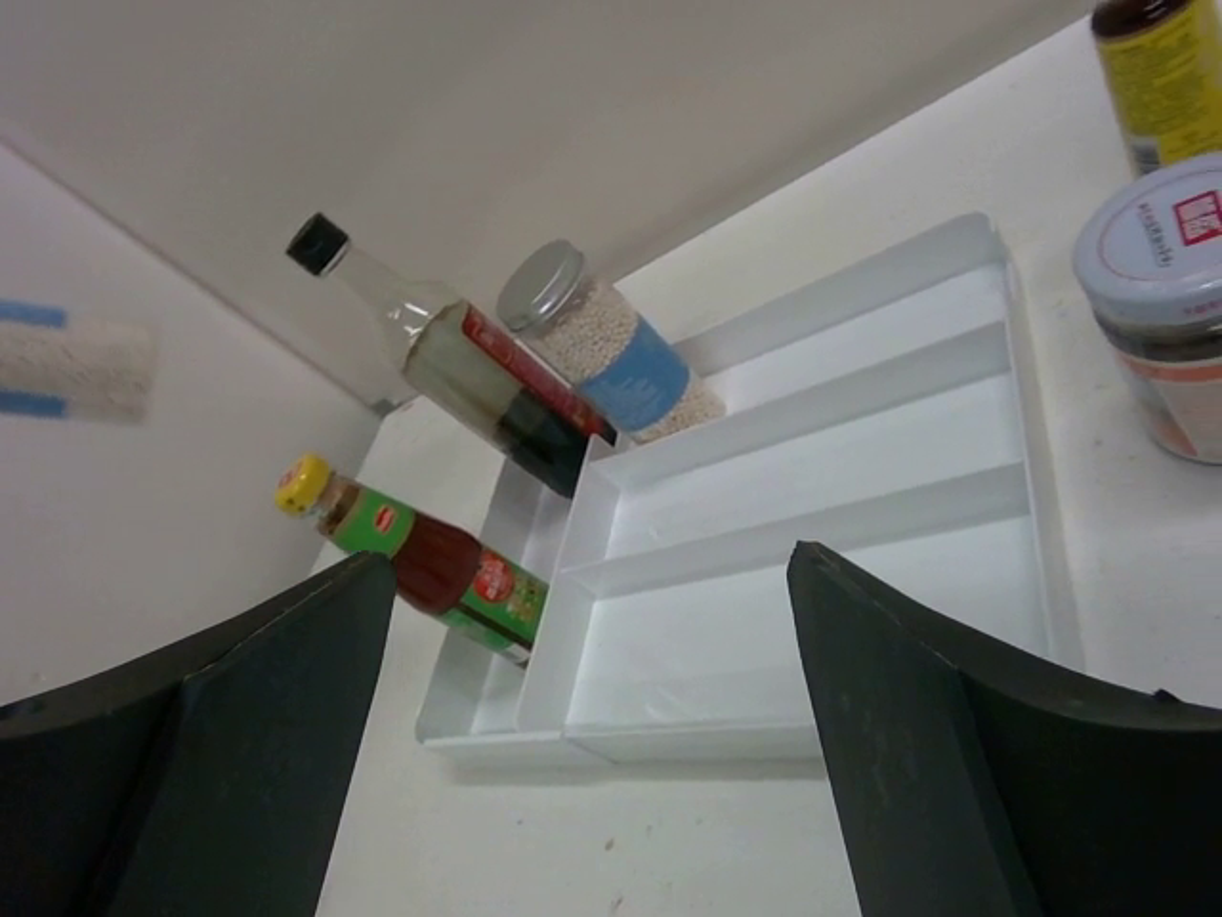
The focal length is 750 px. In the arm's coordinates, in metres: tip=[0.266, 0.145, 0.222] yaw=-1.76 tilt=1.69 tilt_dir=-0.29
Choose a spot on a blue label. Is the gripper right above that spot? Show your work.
Blue label: at (638, 390)
Spot straight below the gripper: (1006, 862)
Gap right in the image ≈ -0.081 m
Gap up in the image ≈ 0.258 m
Image right, in the arm's axes = (cos(yaw), sin(yaw)) = (cos(-1.76), sin(-1.76)) = (-0.188, -0.982)
Image up, in the arm's axes = (-sin(yaw), cos(yaw)) = (0.982, -0.188)
Move = gap right × image right + gap up × image up = -0.081 × (-0.188, -0.982) + 0.258 × (0.982, -0.188) = (0.269, 0.031) m
New position = tip + move = (0.266, 0.145) + (0.269, 0.031) = (0.535, 0.176) m
Distance to move = √(0.269² + 0.031²) = 0.271 m
Lined up (within 0.02 m)? 0.271 ≥ 0.02, so no
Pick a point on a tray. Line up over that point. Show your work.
Tray: at (881, 434)
Spot straight below the gripper: (1006, 862)
Gap right in the image ≈ 0.019 m, after correcting for the viewing angle (in raw pixels, the point is left of the landing spot)
Gap up in the image ≈ 0.203 m
Image right, in the arm's axes = (cos(yaw), sin(yaw)) = (cos(-1.76), sin(-1.76)) = (-0.188, -0.982)
Image up, in the arm's axes = (-sin(yaw), cos(yaw)) = (0.982, -0.188)
Move = gap right × image right + gap up × image up = 0.019 × (-0.188, -0.982) + 0.203 × (0.982, -0.188) = (0.196, -0.057) m
New position = tip + move = (0.266, 0.145) + (0.196, -0.057) = (0.462, 0.088) m
Distance to move = √(0.196² + (-0.057)²) = 0.204 m
Lined up to begin with (within 0.02 m)? 0.204 ≥ 0.02, so no
